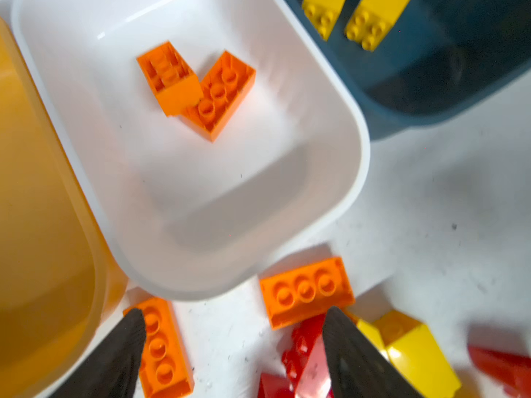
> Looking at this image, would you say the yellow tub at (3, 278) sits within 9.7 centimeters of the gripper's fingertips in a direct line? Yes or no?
No.
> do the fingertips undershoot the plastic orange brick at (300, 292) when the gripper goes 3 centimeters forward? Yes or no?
Yes.
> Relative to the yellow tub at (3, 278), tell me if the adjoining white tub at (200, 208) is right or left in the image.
right
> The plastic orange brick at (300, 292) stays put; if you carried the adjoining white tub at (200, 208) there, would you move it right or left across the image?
right
